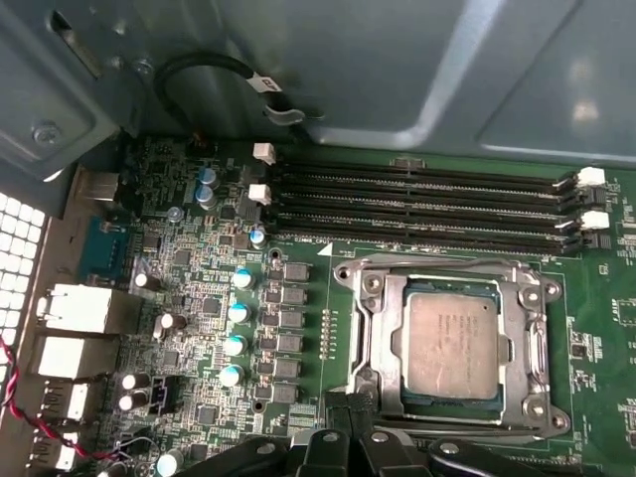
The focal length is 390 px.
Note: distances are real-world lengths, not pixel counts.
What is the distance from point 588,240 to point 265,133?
0.501 feet

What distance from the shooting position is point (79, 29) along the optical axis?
0.116 meters

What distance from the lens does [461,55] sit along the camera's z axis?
132mm

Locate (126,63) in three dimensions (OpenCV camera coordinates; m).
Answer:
(-0.069, -0.066, 0.141)

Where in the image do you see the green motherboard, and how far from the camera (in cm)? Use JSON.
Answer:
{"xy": [299, 329], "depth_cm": 17.3}

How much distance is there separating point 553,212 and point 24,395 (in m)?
0.232

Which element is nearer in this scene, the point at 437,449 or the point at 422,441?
the point at 437,449

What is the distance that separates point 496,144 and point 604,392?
0.118 m

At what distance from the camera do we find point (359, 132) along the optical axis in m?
0.190

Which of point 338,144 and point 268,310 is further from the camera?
point 338,144

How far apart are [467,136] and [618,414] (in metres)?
0.135

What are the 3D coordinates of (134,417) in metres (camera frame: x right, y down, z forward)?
(-0.078, 0.074, 0.165)

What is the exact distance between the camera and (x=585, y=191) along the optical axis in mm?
173

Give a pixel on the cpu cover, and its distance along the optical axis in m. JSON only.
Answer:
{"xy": [383, 329], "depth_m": 0.167}

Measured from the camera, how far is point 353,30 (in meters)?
0.129

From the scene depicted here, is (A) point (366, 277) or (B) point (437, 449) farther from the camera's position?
(A) point (366, 277)

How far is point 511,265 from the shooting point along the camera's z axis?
6.91 inches

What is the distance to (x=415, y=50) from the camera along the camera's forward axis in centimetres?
13.5

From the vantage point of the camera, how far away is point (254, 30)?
0.433ft
